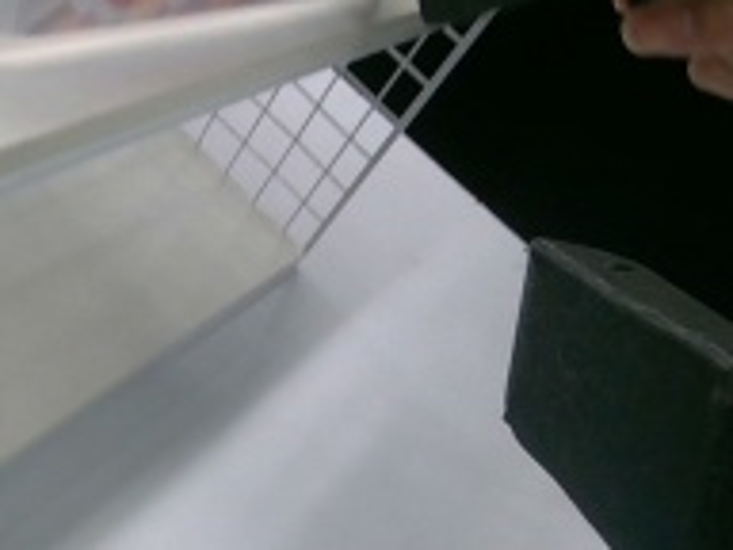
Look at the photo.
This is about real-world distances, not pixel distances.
I'd like to know the distance between the point at (586,338) and the point at (597,372).
0.004 m
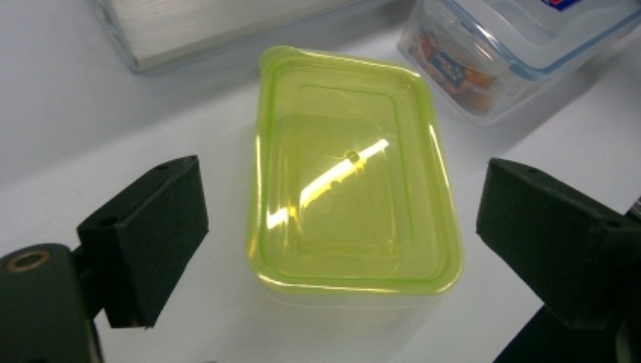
I'd like to know the distance between the point at (29,176) and the point at (470,328).
0.281 m
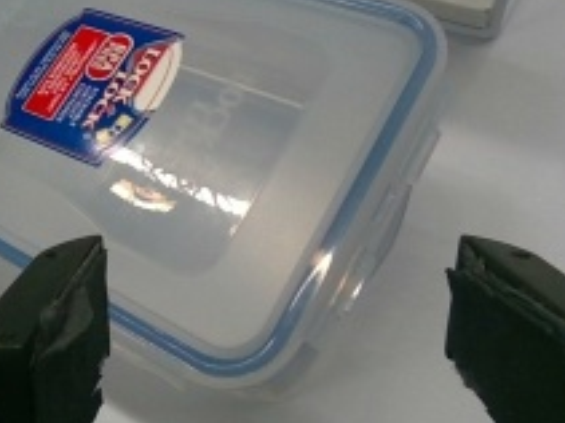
I'd like to know the distance between the point at (97,62) and the point at (258,57).
0.052 m
